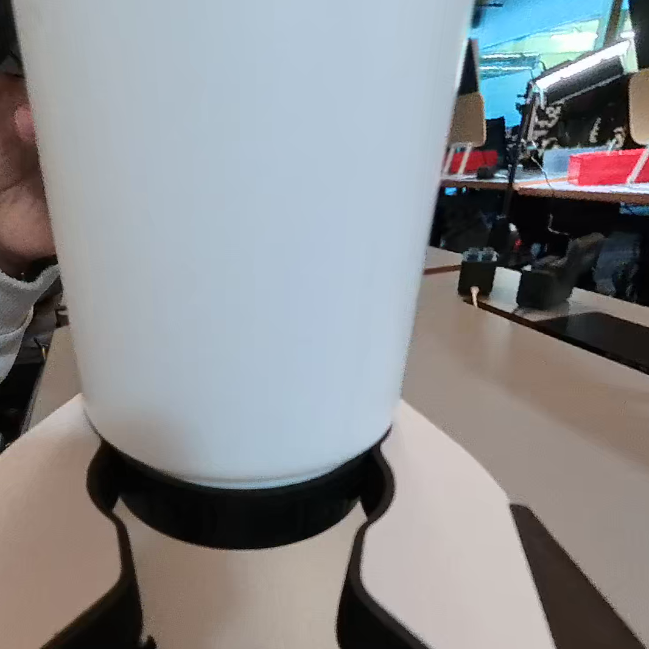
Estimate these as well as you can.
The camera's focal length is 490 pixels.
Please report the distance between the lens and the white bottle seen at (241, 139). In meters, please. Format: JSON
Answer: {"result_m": 0.068}
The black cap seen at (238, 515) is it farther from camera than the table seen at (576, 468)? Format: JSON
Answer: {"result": false}
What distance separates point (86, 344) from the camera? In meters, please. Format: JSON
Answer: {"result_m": 0.085}
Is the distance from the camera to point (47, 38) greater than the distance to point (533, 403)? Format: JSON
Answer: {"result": false}
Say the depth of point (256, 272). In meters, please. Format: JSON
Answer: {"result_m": 0.074}
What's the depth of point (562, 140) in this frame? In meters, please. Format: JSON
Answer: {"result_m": 3.243}
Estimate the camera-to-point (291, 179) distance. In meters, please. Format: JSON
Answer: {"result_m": 0.071}
